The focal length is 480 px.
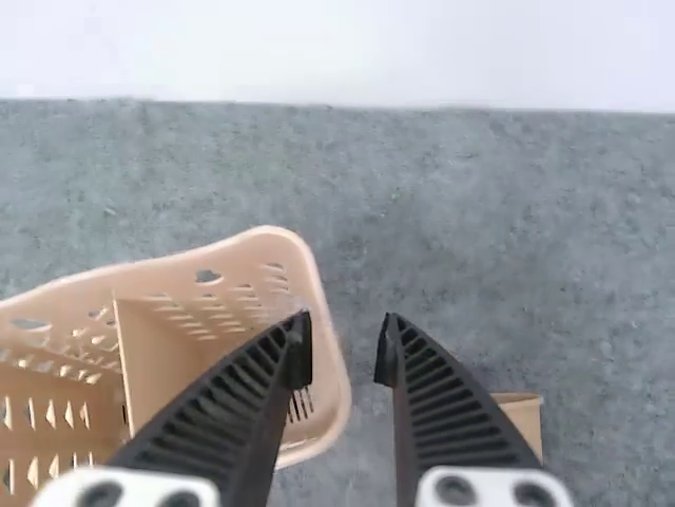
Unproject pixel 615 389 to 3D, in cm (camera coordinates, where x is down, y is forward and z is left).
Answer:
(8.6, 29.6, -17.4)

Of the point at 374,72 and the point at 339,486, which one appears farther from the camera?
the point at 374,72

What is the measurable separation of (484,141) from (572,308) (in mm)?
137

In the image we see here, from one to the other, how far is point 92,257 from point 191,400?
0.290 metres

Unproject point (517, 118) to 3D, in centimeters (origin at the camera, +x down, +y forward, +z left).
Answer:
(-10.0, 37.0, -14.2)

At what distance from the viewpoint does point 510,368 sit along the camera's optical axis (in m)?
0.304

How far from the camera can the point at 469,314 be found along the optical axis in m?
0.318

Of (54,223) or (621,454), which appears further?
(54,223)

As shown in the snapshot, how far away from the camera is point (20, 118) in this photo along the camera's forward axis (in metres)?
0.392

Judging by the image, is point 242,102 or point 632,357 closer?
point 632,357

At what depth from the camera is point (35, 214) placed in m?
0.362

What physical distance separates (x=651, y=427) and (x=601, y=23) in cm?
25.8

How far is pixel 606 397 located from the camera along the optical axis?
29.4cm

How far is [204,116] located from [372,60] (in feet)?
0.458

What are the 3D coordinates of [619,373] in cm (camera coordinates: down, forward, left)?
(7.7, 29.9, -17.8)

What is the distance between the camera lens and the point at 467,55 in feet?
1.132

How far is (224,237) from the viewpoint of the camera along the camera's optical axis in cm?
34.7

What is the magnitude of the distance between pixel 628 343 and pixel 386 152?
207 millimetres

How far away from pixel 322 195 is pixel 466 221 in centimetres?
10.6

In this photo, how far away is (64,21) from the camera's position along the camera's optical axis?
1.131 feet

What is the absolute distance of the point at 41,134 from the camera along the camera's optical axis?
38.6 centimetres
